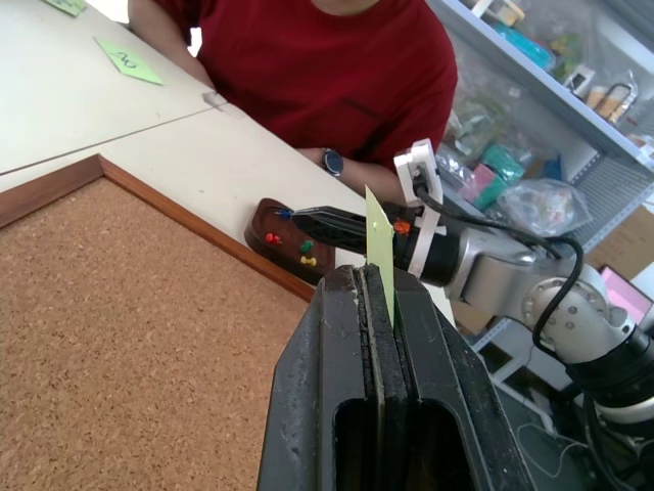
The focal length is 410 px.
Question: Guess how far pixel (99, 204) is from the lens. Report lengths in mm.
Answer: Approximately 262 mm

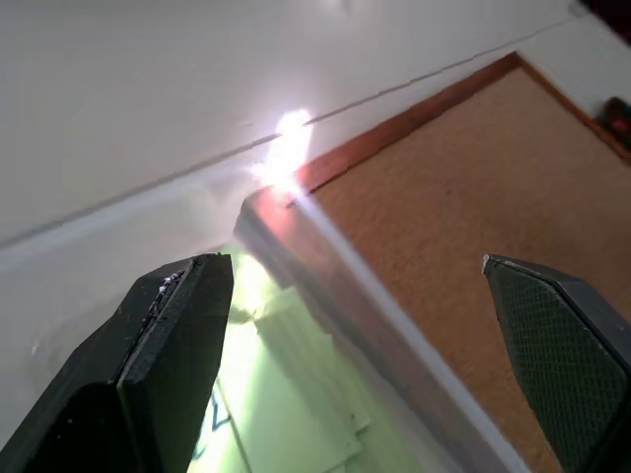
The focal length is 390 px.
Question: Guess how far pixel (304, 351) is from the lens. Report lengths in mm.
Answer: Approximately 192 mm

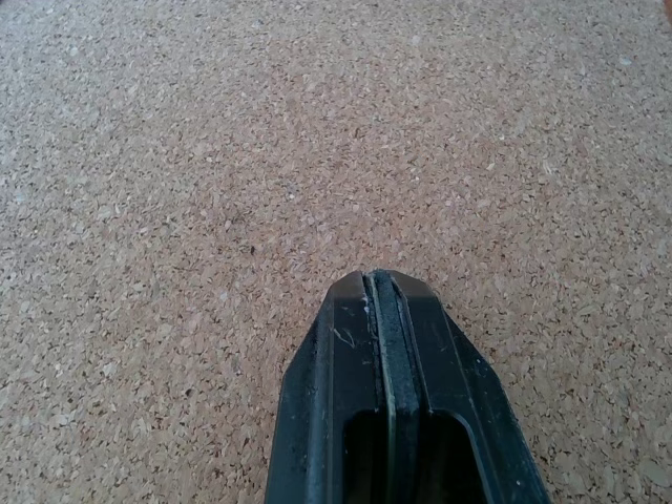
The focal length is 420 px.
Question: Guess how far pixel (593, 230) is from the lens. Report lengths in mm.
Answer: Approximately 113 mm

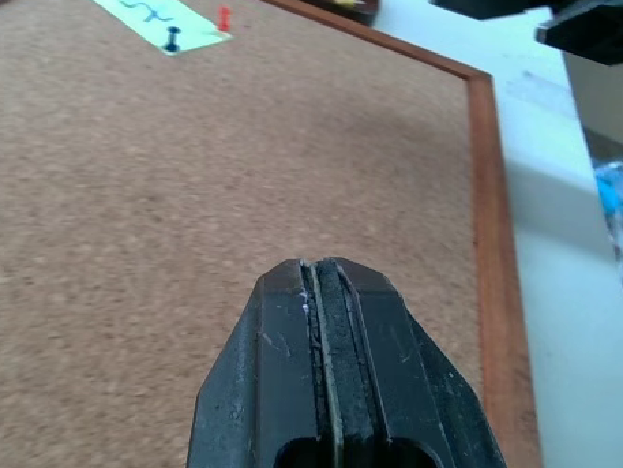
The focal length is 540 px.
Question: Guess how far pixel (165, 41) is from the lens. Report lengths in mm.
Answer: Approximately 296 mm

